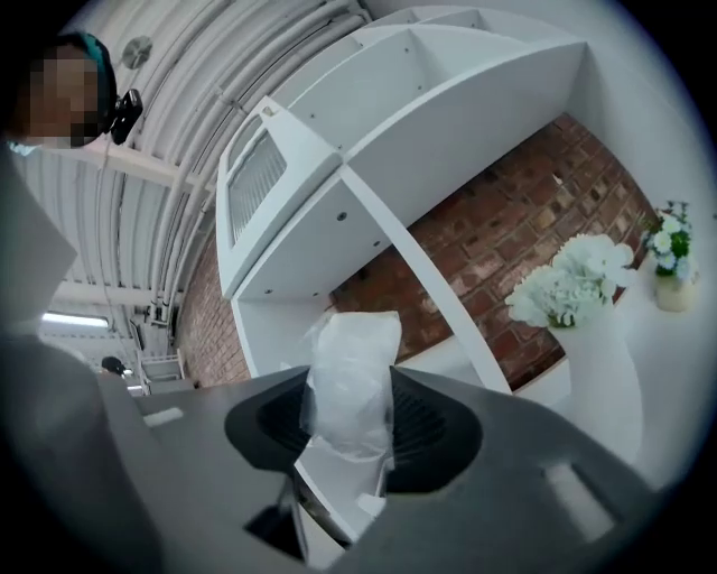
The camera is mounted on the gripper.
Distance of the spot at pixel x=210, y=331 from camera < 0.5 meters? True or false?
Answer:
false
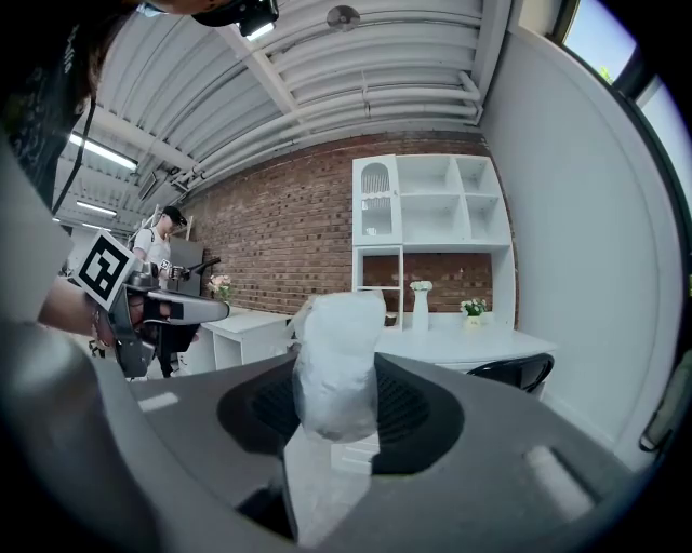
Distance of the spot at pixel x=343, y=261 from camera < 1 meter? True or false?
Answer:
false
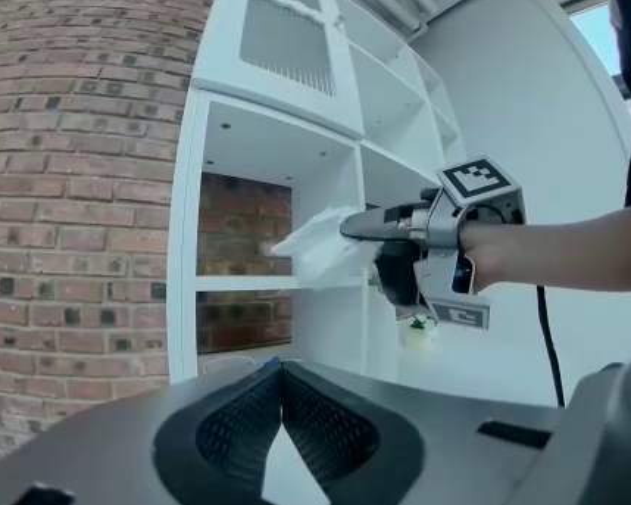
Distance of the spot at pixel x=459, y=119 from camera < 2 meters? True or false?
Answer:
true
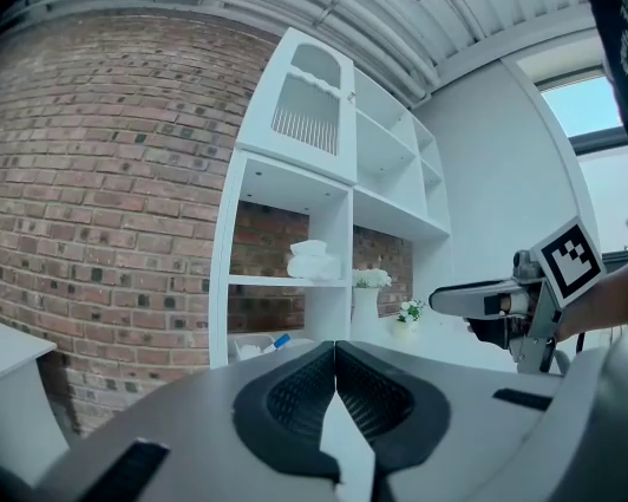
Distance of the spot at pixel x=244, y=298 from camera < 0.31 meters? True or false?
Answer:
false
